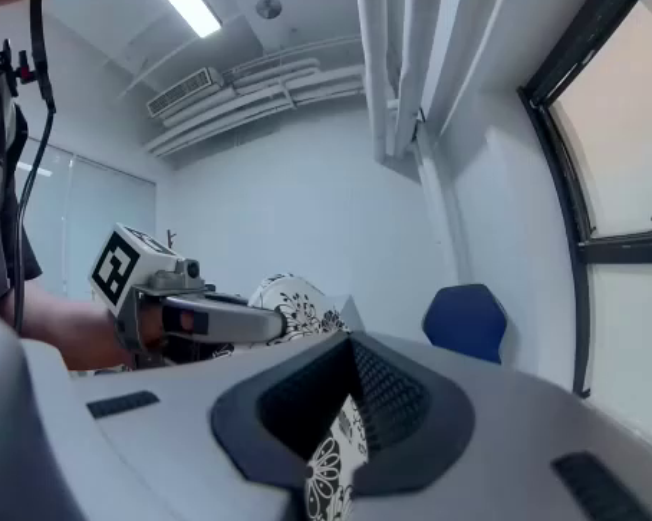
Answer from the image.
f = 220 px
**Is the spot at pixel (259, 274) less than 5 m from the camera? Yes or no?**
yes

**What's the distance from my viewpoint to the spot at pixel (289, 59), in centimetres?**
158 cm from the camera.

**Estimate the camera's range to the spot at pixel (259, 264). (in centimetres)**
The spot at pixel (259, 264) sits about 224 cm away.

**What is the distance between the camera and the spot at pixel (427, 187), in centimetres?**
Approximately 149 cm.

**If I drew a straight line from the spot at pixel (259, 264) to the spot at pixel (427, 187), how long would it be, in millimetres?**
Roughly 1763 mm.

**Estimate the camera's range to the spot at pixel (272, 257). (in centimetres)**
221 cm.

